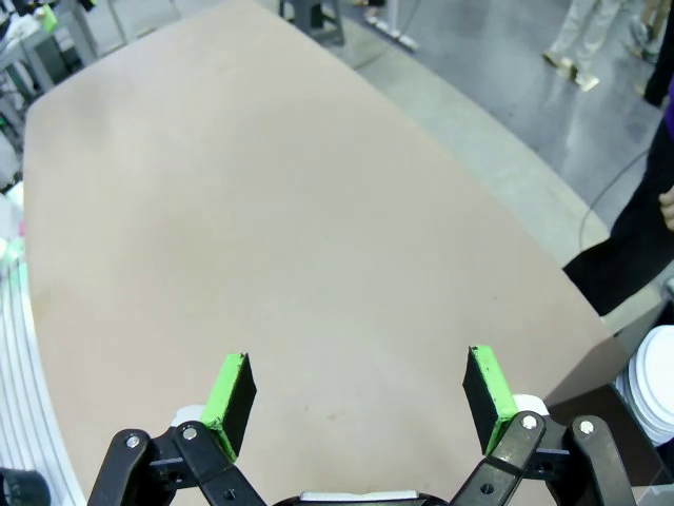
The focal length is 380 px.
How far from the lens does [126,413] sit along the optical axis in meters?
0.341

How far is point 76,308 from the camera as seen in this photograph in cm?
40.0

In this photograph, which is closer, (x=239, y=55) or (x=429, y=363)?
(x=429, y=363)

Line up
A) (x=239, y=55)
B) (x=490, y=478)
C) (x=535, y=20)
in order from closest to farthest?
(x=490, y=478) < (x=239, y=55) < (x=535, y=20)

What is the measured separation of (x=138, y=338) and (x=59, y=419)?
0.149 metres

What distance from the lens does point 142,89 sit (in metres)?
0.605

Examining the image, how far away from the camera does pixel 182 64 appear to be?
2.068 feet

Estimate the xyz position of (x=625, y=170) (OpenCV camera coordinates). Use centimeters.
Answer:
(152.8, -48.3, 158.5)

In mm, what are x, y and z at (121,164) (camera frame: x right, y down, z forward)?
(-328, -147, 509)

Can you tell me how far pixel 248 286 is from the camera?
40.6cm

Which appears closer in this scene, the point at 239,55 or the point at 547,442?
the point at 547,442

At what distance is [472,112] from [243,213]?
5.579 ft

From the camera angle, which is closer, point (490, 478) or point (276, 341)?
point (490, 478)

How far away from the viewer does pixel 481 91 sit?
1866mm

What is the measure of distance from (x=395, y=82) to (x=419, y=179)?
1685 mm

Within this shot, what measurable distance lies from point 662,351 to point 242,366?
0.289m

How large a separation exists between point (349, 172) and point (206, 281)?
0.219 metres

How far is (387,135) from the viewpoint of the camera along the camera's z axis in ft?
1.658

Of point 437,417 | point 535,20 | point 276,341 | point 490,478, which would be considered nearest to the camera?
point 490,478

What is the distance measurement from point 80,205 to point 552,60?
2.705 metres

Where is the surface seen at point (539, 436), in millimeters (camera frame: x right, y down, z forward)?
(50, 43, 79)

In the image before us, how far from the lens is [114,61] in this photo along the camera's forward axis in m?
0.677

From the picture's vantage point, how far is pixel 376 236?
0.429m
